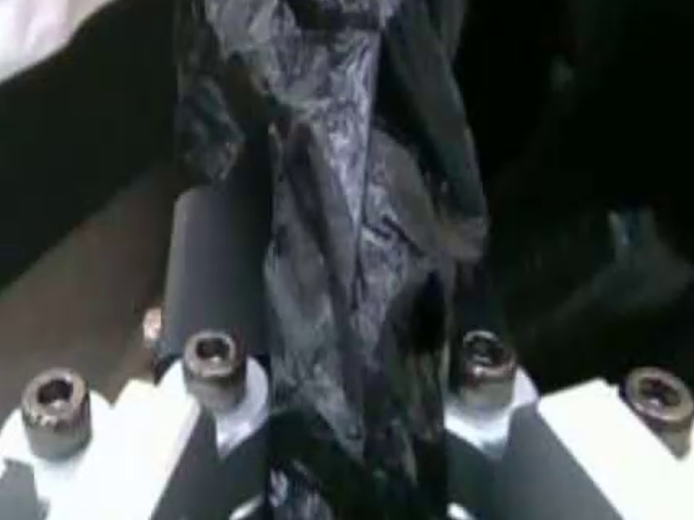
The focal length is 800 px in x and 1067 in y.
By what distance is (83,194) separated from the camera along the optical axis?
1.770 ft

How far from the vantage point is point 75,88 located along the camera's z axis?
486mm

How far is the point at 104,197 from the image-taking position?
56.6cm

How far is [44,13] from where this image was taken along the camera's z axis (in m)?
0.40

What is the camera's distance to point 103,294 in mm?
592

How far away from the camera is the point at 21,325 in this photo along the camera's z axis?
518mm

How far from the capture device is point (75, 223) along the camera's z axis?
542 mm

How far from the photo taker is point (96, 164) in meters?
0.54

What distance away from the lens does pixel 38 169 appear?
481 millimetres
